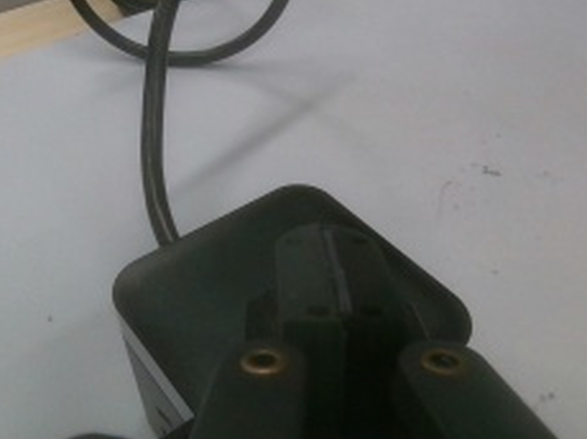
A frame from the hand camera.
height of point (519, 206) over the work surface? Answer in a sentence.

It's 0mm up.

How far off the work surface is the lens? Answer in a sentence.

It's 150mm up.

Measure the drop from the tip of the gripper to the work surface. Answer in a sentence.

The drop is 64mm.

